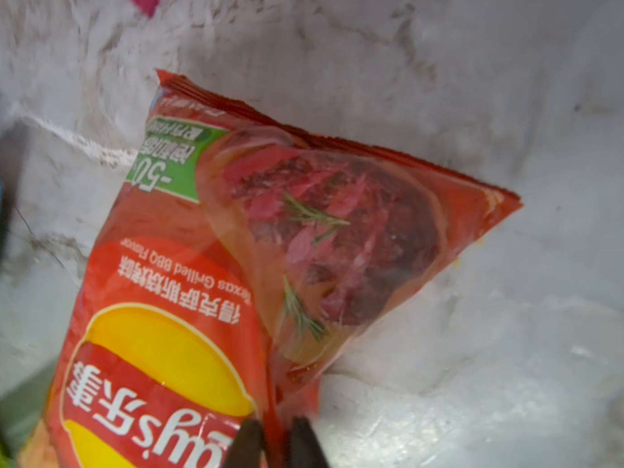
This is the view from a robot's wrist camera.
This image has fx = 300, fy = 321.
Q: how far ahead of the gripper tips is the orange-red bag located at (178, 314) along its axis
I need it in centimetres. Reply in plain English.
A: Around 1.4 cm to go.
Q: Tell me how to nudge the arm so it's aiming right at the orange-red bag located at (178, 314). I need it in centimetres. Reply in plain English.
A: You'd go 3.1 cm left and 3.2 cm up.
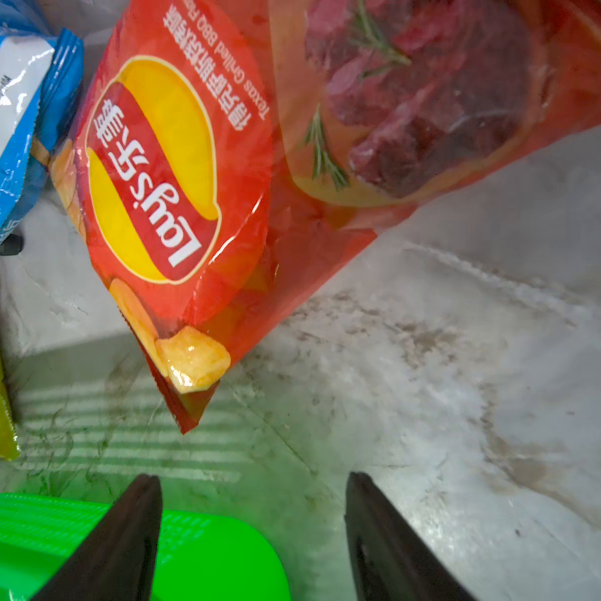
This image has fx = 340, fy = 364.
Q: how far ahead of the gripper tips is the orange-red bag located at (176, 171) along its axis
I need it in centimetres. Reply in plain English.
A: Around 6.5 cm to go.
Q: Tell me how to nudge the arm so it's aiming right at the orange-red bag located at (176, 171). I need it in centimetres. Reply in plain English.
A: You'd go 2.9 cm left and 7.2 cm up.
